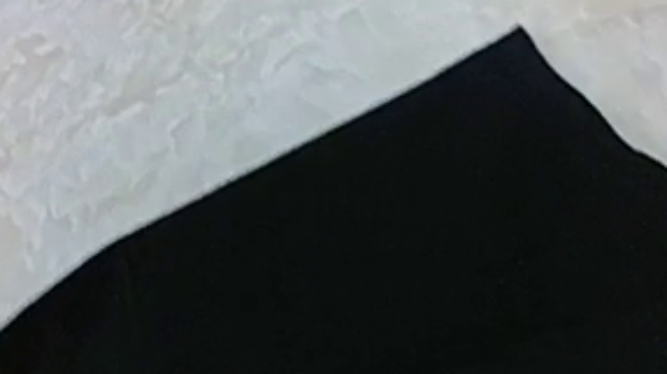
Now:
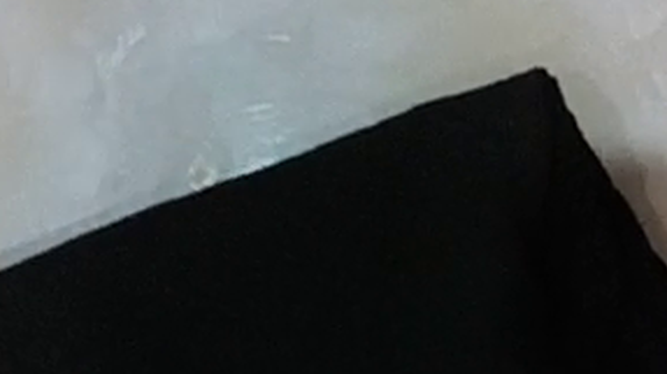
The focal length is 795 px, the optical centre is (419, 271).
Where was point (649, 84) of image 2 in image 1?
out of view
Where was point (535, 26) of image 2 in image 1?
out of view
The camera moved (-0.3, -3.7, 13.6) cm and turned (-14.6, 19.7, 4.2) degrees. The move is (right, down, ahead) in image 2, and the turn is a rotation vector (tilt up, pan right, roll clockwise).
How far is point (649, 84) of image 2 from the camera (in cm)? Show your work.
Match in image 1: out of view, so can't triangulate
Estimated depth ≈ 11.5 cm
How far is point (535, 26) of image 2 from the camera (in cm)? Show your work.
Match in image 1: out of view, so can't triangulate
Estimated depth ≈ 11.6 cm
